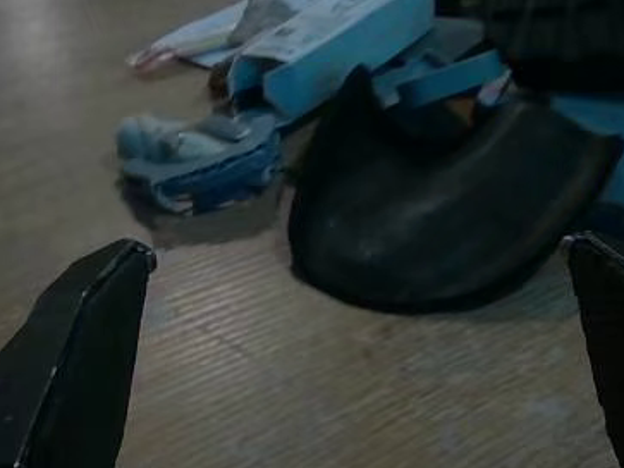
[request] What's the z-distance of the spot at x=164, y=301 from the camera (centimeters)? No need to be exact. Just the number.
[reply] 24
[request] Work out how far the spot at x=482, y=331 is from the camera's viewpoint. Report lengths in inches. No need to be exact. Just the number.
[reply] 9
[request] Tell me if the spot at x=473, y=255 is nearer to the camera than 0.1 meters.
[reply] nope
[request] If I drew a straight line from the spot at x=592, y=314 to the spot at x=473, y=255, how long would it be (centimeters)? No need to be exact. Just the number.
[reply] 14
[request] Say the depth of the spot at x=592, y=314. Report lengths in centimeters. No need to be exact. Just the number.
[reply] 10
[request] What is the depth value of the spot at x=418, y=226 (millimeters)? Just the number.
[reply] 257
